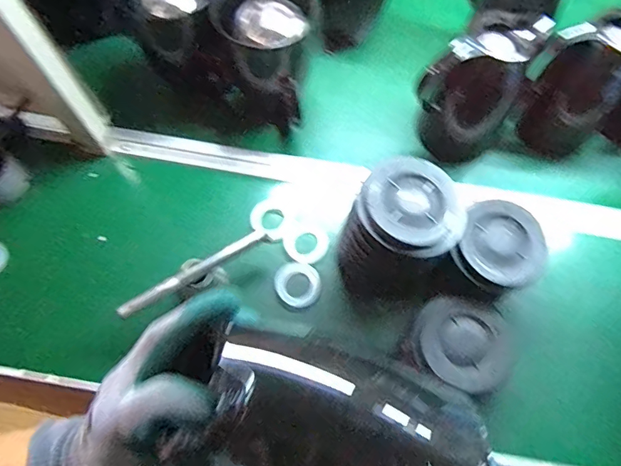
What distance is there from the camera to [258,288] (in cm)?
63.1

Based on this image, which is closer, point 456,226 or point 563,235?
point 456,226

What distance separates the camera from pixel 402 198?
51.0cm

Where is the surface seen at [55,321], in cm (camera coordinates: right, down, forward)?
(-41.0, 14.2, 75.7)

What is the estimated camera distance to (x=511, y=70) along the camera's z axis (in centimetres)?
57.6

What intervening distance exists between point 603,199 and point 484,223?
0.893 feet

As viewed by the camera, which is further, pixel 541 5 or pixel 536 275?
pixel 541 5

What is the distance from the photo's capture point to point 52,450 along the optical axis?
0.330 meters

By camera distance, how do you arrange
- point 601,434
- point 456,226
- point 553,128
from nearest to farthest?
point 456,226 < point 601,434 < point 553,128

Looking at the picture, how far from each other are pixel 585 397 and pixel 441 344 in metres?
0.229

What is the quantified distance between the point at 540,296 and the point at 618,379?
0.139 meters

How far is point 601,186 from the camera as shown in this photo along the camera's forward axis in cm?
67.9

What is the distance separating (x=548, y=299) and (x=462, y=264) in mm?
170

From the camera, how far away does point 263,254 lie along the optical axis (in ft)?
2.116

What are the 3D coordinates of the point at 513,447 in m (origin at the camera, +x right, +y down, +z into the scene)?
(0.270, 0.285, 0.597)

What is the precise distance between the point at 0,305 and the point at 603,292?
87.5cm

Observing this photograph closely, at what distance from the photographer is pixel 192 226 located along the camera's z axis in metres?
0.770

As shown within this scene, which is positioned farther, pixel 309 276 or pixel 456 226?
pixel 309 276

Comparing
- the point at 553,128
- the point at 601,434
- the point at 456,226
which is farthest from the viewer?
the point at 553,128

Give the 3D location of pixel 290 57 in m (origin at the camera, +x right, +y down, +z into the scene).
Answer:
(-0.027, -0.246, 0.647)

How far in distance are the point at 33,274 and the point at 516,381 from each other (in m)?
0.730

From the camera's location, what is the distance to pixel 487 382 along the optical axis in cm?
53.0

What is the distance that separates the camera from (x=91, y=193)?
27.97 inches
